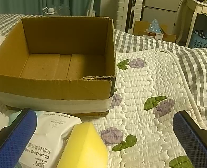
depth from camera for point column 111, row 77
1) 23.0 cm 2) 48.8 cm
1) 23.0 cm
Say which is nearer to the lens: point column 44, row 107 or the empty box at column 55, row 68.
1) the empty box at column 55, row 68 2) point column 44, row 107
2) point column 44, row 107
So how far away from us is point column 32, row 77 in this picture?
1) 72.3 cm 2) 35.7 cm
2) 35.7 cm
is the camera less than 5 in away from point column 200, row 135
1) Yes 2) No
1) Yes
